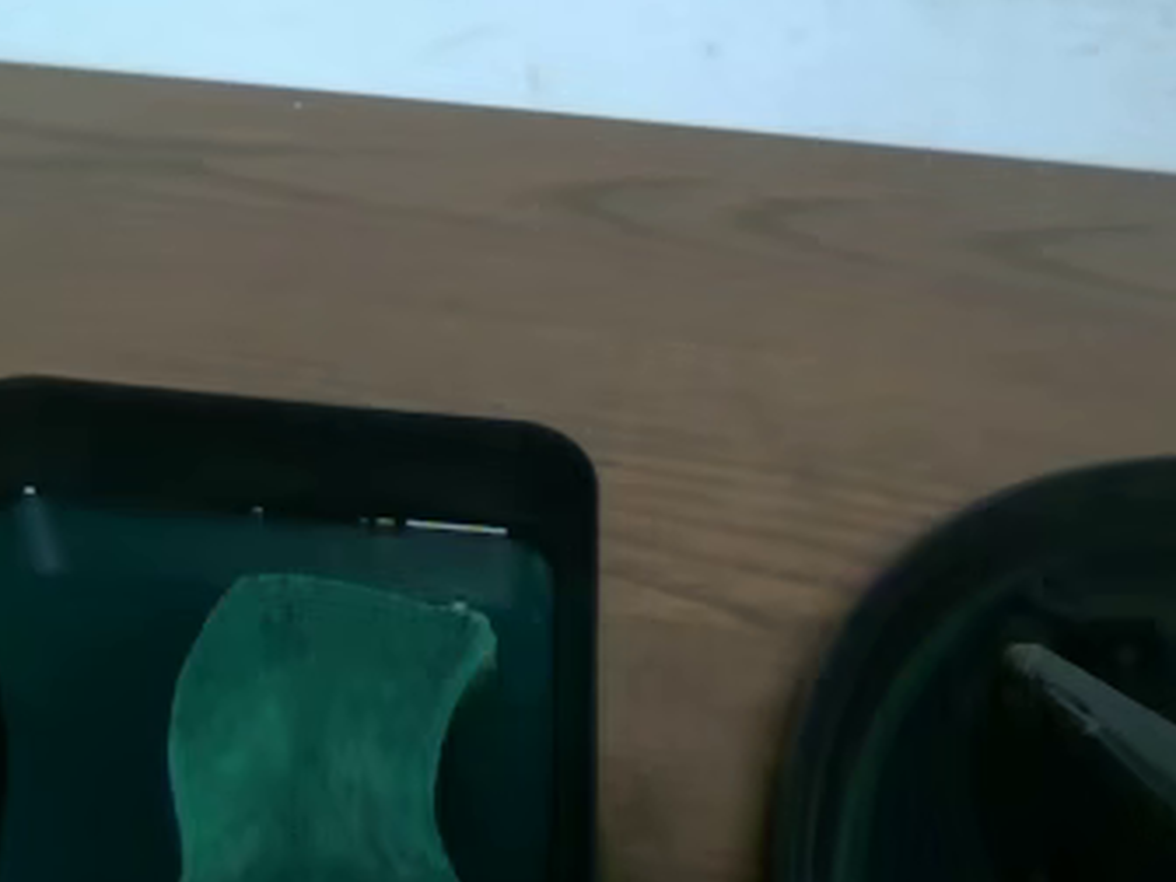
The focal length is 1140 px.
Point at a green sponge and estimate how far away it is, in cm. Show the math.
Pixel: (330, 670)
Opposite edges: (169, 748), (434, 768)
Apparent span = √((434 − 169)² + (768 − 748)²) = 266 px
Actual span ≈ 5.7 cm
Depth = focal length × actual span / apparent span = 1140 × 5.7 / 266 = 24.4 cm
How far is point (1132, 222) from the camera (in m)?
0.54
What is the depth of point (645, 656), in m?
0.30
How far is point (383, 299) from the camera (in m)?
0.45
